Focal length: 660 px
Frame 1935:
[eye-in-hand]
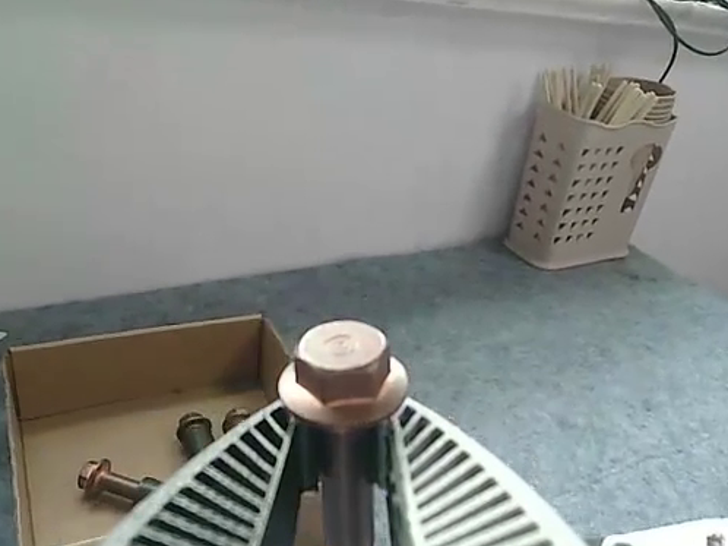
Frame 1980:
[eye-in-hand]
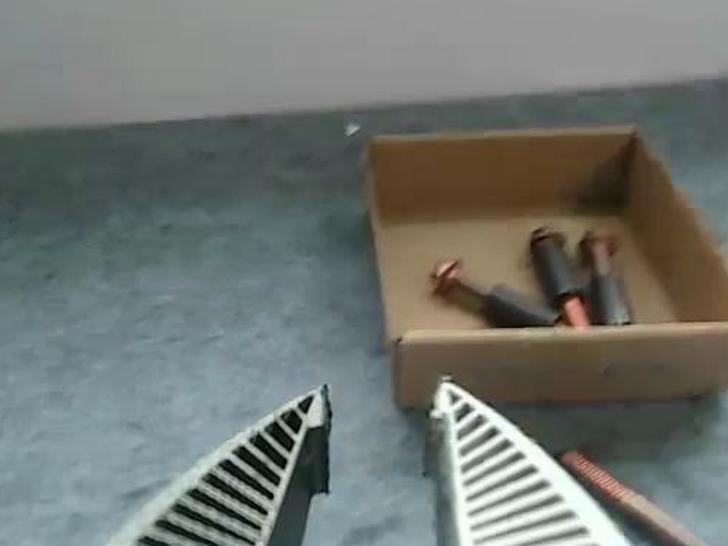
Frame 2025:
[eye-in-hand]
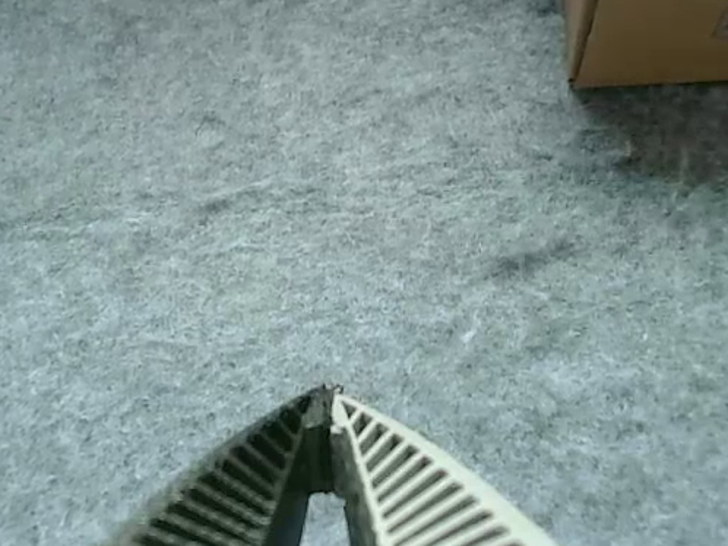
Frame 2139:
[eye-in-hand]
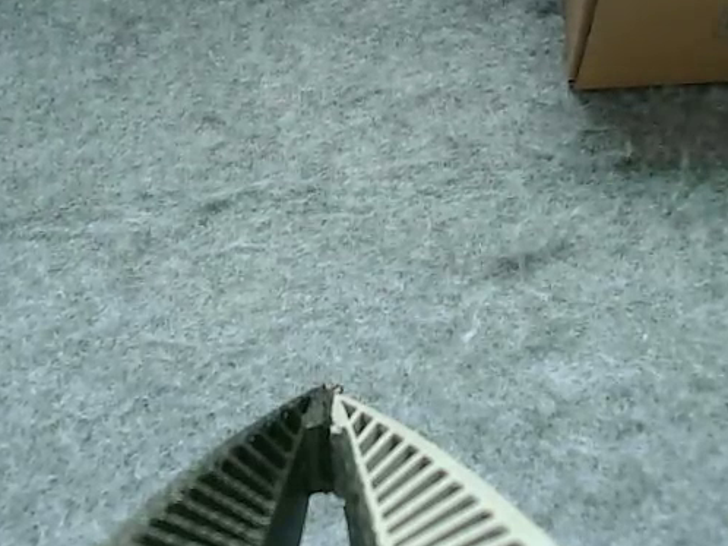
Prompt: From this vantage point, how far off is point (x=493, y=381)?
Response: 17.3cm

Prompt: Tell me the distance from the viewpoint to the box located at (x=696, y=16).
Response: 17.4cm

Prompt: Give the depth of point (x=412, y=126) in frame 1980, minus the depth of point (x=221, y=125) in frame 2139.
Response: 24.7cm

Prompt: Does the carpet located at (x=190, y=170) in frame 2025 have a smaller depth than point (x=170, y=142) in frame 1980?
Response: yes

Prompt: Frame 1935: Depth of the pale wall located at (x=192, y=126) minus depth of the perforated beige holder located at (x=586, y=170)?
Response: -15.4cm

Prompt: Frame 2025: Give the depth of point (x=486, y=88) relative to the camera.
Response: 21.1cm

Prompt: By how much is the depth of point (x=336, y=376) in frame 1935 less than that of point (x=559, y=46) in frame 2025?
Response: 11.0cm

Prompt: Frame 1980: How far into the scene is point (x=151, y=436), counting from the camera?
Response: 28.6cm

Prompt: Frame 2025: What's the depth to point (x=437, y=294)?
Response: 18.6cm

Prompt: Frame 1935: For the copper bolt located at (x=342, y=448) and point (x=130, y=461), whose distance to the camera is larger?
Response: point (x=130, y=461)

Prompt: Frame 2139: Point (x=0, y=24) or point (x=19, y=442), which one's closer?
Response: point (x=19, y=442)

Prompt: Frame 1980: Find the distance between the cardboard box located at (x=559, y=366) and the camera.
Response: 27.0cm

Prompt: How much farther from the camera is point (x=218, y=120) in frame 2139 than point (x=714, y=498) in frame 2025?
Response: 6.7cm

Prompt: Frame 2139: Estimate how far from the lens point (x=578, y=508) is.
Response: 15.8cm

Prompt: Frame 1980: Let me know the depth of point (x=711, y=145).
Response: 44.7cm

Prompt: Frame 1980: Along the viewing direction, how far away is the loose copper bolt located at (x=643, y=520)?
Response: 24.7cm

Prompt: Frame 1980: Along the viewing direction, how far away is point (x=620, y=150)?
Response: 37.4cm

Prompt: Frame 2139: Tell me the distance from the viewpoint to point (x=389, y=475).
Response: 10.3cm

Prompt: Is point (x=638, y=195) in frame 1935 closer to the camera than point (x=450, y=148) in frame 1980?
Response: no

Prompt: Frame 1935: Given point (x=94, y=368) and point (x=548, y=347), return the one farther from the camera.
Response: point (x=548, y=347)

